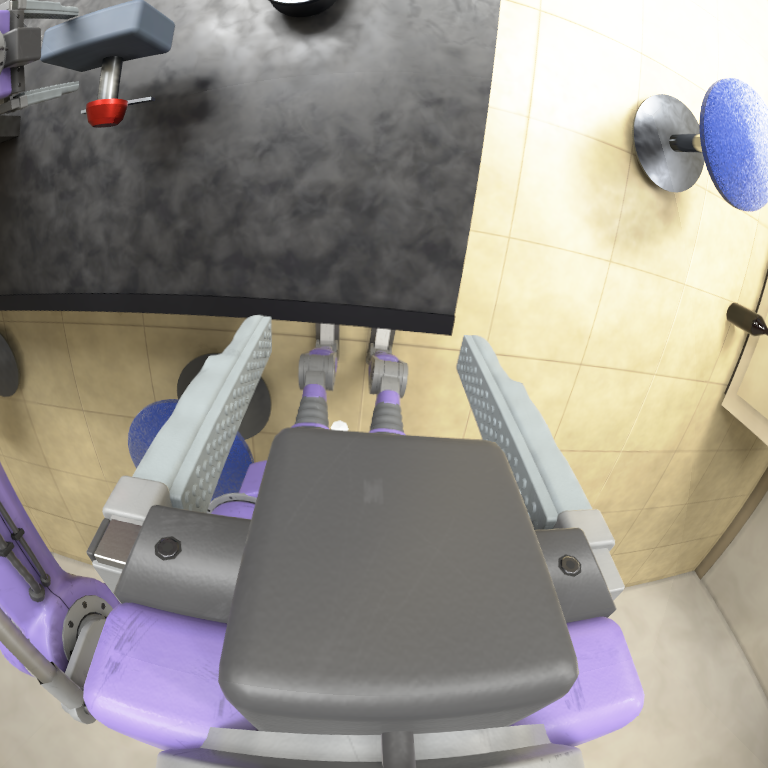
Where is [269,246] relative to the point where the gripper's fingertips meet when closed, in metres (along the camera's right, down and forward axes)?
(-0.148, -0.168, 0.333)

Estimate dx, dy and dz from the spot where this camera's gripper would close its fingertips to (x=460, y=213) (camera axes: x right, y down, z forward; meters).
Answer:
(0.110, -0.210, 0.324)

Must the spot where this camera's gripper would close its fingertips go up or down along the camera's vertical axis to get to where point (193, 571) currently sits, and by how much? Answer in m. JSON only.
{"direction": "down", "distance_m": 0.046}

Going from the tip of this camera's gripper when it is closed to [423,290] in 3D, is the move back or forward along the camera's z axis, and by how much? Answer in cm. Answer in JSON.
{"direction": "forward", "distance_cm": 37.4}

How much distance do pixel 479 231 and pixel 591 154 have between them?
0.539 m

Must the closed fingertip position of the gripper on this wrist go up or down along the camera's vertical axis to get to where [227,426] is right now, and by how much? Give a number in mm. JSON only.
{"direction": "down", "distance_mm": 30}

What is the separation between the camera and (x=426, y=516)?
4.0cm

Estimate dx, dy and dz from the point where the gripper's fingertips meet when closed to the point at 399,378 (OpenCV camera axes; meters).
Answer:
(0.048, 0.003, 0.864)

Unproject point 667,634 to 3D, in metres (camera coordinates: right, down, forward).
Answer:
(2.177, 1.923, 2.067)

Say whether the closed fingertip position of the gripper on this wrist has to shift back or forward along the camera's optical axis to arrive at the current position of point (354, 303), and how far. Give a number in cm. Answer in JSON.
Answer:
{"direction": "forward", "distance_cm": 37.9}

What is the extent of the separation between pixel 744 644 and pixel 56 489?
5.155 metres

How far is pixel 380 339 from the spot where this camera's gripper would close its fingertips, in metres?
1.245

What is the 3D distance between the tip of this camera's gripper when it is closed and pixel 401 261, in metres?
0.384

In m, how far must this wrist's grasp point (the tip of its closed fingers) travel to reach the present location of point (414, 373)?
1.361

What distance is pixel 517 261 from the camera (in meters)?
1.328

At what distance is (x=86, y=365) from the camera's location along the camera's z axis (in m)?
1.426

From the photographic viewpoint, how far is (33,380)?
143.8cm

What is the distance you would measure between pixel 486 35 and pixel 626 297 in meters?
1.348

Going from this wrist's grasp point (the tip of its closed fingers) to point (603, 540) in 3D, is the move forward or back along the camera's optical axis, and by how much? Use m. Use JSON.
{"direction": "back", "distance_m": 0.093}

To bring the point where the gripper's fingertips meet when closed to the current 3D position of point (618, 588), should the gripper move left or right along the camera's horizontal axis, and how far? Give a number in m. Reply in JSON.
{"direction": "right", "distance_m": 0.057}
